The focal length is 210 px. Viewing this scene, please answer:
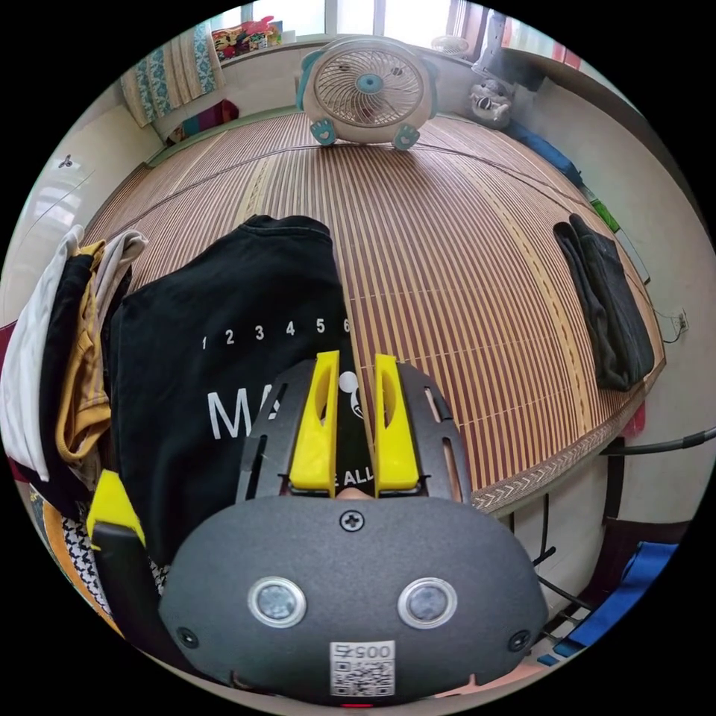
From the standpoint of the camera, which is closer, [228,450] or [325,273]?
[228,450]

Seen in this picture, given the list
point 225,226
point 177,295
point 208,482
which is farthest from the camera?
point 225,226

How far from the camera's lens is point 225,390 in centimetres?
18.9

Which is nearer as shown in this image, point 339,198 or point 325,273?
point 325,273

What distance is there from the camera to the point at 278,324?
8.20 inches

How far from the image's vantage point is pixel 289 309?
21.1 centimetres

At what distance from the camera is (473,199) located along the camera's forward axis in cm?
33.7

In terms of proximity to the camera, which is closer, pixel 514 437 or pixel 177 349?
pixel 177 349

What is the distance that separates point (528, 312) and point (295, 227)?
14.23 inches

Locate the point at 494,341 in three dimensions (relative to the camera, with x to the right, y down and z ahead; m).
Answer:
(0.186, -0.028, 0.254)

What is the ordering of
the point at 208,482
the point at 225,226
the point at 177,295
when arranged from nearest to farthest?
the point at 208,482 → the point at 177,295 → the point at 225,226

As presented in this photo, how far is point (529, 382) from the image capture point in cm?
23.9

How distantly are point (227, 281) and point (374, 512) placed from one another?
0.262 metres

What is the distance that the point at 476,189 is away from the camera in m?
0.352

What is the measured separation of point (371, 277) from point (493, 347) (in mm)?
193

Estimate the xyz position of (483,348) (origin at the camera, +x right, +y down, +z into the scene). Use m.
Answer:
(0.164, -0.017, 0.251)

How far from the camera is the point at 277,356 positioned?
0.203 meters

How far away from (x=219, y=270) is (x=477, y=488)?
42.0cm

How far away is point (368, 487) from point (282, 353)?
0.167 metres

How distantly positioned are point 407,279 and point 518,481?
32.2 cm

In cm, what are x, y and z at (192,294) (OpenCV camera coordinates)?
(-21.0, -8.3, 20.1)

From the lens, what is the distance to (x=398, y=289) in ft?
0.872

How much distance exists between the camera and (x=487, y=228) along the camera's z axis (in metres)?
0.311
